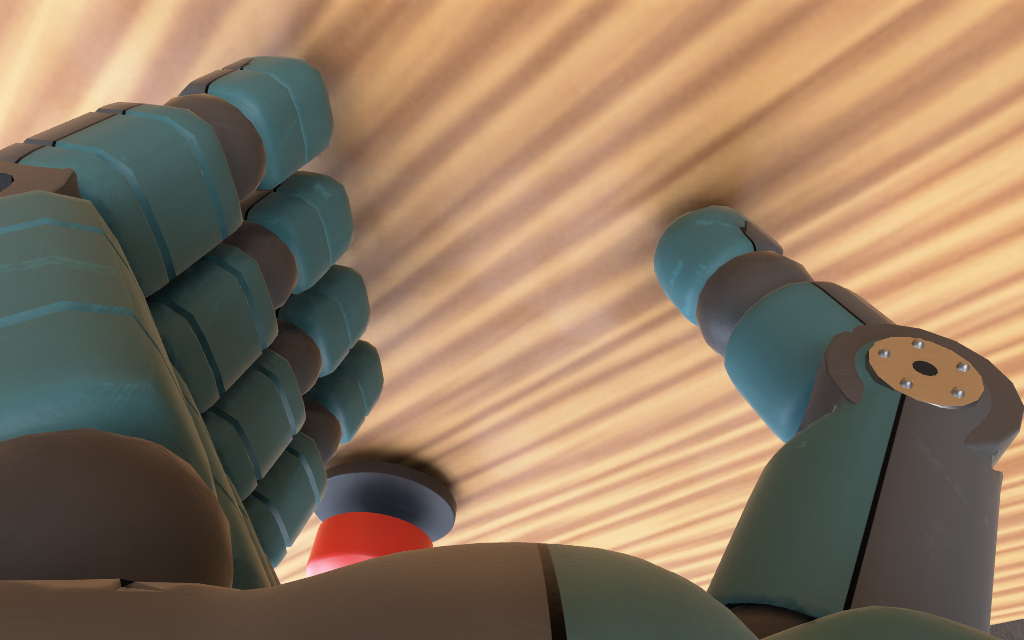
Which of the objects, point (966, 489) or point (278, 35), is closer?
point (966, 489)

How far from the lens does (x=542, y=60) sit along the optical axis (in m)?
0.151

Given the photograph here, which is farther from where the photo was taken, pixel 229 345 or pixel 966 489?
pixel 229 345

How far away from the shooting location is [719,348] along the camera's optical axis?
0.149m

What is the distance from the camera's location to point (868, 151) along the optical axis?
162 mm

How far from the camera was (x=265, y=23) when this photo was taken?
150 millimetres

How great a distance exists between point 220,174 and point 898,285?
0.631 ft

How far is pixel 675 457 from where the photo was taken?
26.3cm

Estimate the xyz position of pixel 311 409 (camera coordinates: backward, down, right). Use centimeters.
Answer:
(-17.2, 2.5, -5.6)

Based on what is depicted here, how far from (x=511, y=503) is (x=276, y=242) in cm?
19.9

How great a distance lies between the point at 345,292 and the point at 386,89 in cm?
5.5

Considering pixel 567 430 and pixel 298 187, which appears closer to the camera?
pixel 298 187

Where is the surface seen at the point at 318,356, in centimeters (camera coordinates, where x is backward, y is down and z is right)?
(-15.9, 0.9, -5.0)

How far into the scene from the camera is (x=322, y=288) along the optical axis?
0.166 meters

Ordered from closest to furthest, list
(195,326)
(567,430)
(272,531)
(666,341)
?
(195,326) < (272,531) < (666,341) < (567,430)

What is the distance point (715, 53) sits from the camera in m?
0.148

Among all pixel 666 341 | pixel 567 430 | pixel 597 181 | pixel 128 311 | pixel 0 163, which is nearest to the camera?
pixel 128 311

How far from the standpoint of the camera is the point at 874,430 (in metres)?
0.098

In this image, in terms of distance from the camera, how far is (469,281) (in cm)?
20.2

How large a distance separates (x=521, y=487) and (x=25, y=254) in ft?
0.795

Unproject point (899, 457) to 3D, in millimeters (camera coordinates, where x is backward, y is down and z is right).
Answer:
(-93, 21, 59)

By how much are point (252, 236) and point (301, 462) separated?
0.198 feet
